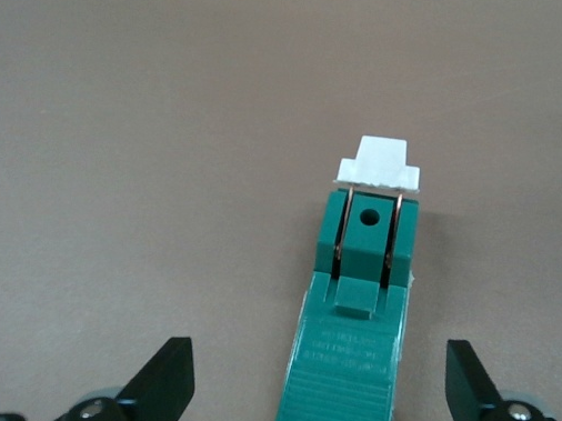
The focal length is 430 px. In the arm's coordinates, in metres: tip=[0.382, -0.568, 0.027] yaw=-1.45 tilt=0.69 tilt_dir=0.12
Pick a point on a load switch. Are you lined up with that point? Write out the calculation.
Load switch: at (353, 313)
Spot straight below the gripper: (320, 368)
Error right in the picture: about 0.014 m
Error up in the picture: about 0.021 m
Picture right, in the arm's axes = (cos(yaw), sin(yaw)) = (cos(-1.45), sin(-1.45)) = (0.121, -0.993)
Picture up, in the arm's axes = (-sin(yaw), cos(yaw)) = (0.993, 0.121)
Move = error right * picture right + error up * picture up = 0.014 * (0.121, -0.993) + 0.021 * (0.993, 0.121) = (0.023, -0.011) m
New position = tip + move = (0.382, -0.568) + (0.023, -0.011) = (0.405, -0.579) m
Distance to move = sqrt(0.023^2 + (-0.011)^2) = 0.025 m
Lined up (within 0.02 m)? 0.025 >= 0.02, so no
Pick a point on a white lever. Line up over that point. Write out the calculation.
White lever: at (379, 166)
Spot straight below the gripper: (320, 368)
Error right in the picture: about 0.026 m
Error up in the picture: about 0.085 m
Picture right, in the arm's axes = (cos(yaw), sin(yaw)) = (cos(-1.45), sin(-1.45)) = (0.121, -0.993)
Picture up, in the arm's axes = (-sin(yaw), cos(yaw)) = (0.993, 0.121)
Move = error right * picture right + error up * picture up = 0.026 * (0.121, -0.993) + 0.085 * (0.993, 0.121) = (0.088, -0.016) m
New position = tip + move = (0.382, -0.568) + (0.088, -0.016) = (0.470, -0.584) m
Distance to move = sqrt(0.088^2 + (-0.016)^2) = 0.089 m
Lined up already (within 0.02 m)? 0.089 >= 0.02, so no
